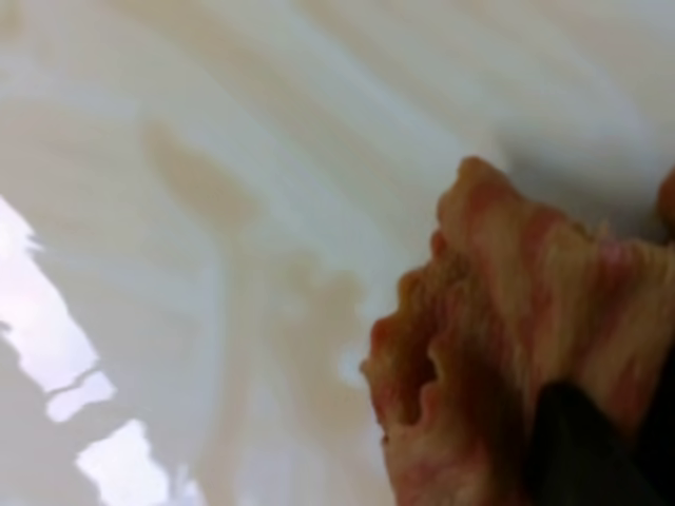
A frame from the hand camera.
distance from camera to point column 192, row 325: 201 mm
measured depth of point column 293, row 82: 176 mm
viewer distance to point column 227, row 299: 196 mm
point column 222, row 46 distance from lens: 179 mm
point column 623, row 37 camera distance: 154 mm
